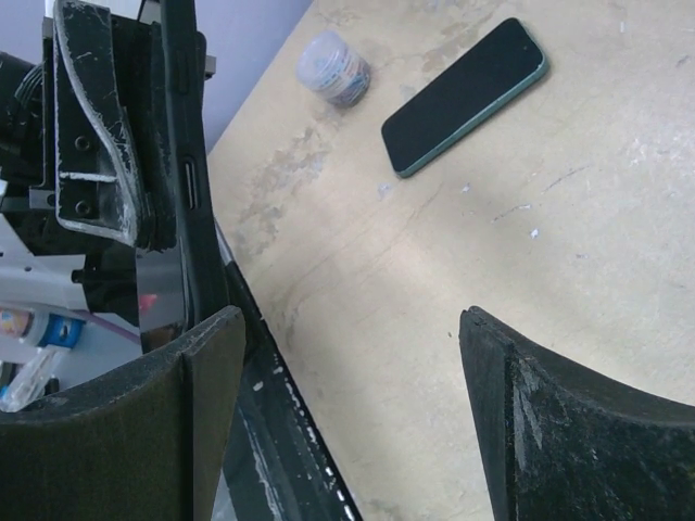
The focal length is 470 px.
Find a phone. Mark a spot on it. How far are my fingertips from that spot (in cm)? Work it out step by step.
Where the fingertips would meet: pixel (351, 316), depth ≈ 15.0 cm
Phone: pixel (502, 65), depth ≈ 36.9 cm
Ahead = object depth − fingertip depth = 36.9 − 15.0 = 21.9 cm
Right of the fingertips ≈ 11.6 cm
Down from the fingertips ≈ -17.4 cm
Straight-line distance = √(ahead² + right² + down²) = √(21.9² + 11.6² + (-17.4)²) = 30.3 cm
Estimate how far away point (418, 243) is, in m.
0.38
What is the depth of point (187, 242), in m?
0.17
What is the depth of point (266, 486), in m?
0.40
